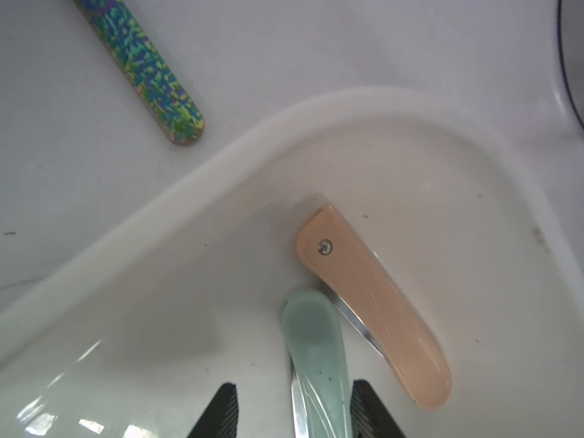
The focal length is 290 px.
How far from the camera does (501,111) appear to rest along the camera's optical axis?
0.495ft

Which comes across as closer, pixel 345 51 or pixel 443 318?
pixel 345 51

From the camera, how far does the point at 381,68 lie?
12.7 centimetres

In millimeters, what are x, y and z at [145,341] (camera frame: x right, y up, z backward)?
(-51, -40, -98)

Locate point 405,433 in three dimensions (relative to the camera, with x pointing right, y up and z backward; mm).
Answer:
(54, -96, -138)

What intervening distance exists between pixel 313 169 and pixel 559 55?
15.4 centimetres

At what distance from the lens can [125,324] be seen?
0.095 metres

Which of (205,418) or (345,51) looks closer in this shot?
(205,418)

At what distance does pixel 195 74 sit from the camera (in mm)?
102

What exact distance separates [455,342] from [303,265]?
0.090 meters

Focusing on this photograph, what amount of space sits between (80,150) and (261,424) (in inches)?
4.52

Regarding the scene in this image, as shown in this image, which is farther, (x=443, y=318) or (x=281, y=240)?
(x=443, y=318)

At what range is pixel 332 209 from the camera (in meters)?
0.118

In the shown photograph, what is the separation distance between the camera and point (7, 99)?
85 mm

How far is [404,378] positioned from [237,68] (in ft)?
0.451

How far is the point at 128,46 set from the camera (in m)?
0.091

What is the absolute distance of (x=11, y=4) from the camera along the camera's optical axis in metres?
0.085
